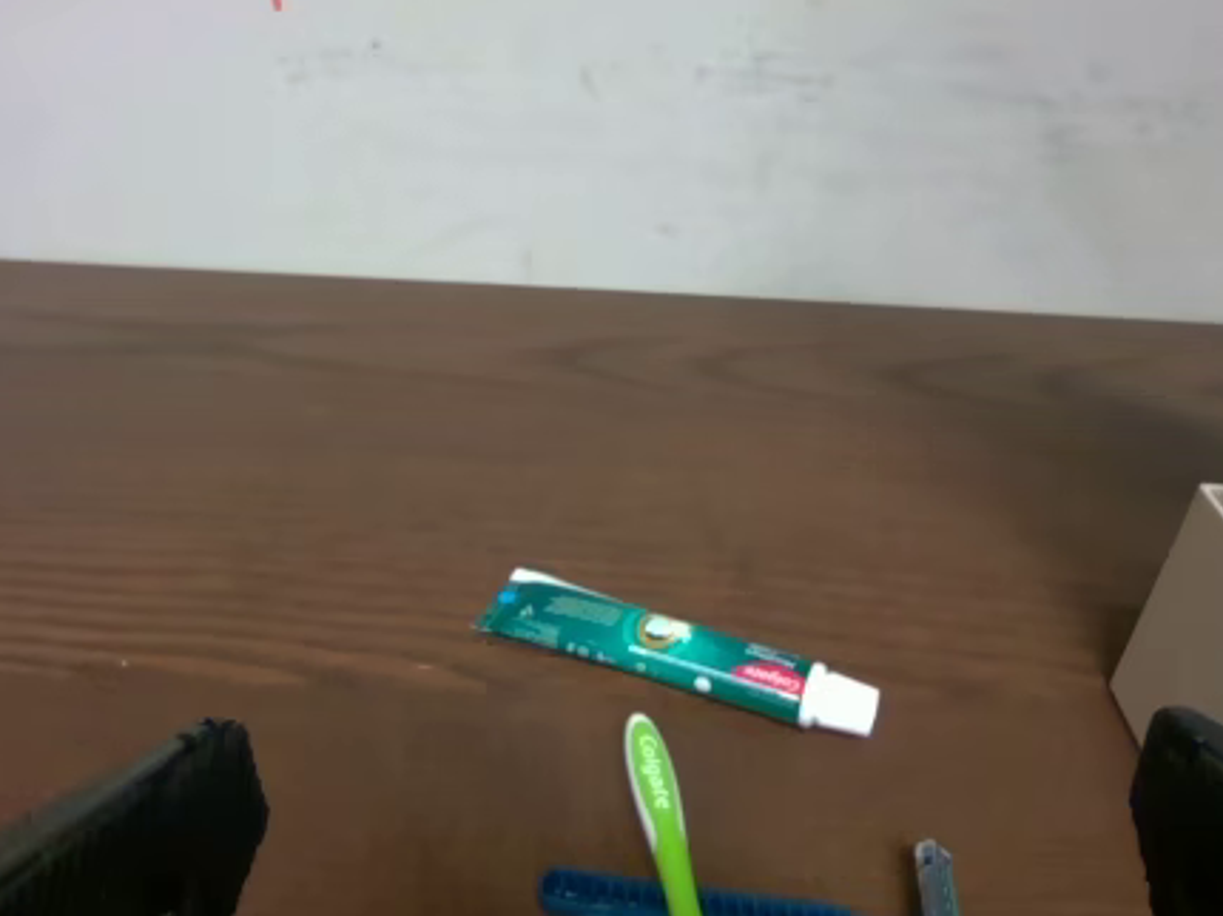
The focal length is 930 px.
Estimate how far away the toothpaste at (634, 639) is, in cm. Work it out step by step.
Real span ≈ 14.1 cm
Endpoints: (498, 598), (873, 711)
Span in pixels = √((873 - 498)² + (711 - 598)²) = 392 px
Distance from the camera = focal length · real span / span in pixels = 930 · 14.1 / 392 = 33.5 cm
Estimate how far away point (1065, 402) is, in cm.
52.9
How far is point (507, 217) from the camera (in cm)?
58.7
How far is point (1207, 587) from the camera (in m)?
0.280
